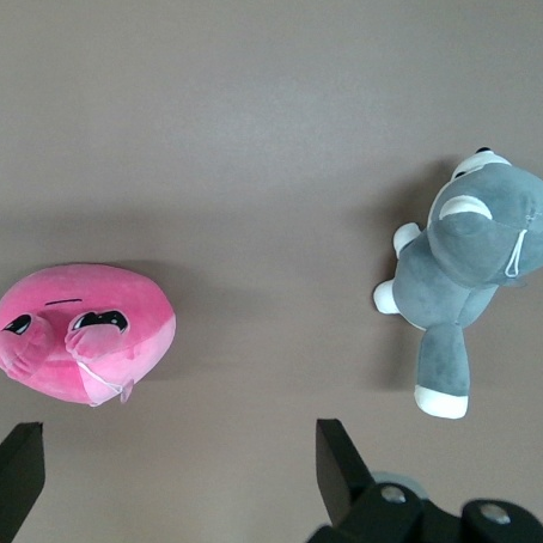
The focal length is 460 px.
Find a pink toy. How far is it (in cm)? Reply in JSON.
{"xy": [79, 330], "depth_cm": 37.6}
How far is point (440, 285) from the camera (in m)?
0.470
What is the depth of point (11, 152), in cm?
52.5
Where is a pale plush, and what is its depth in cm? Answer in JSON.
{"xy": [499, 225], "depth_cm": 39.8}
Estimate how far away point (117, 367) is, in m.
0.435
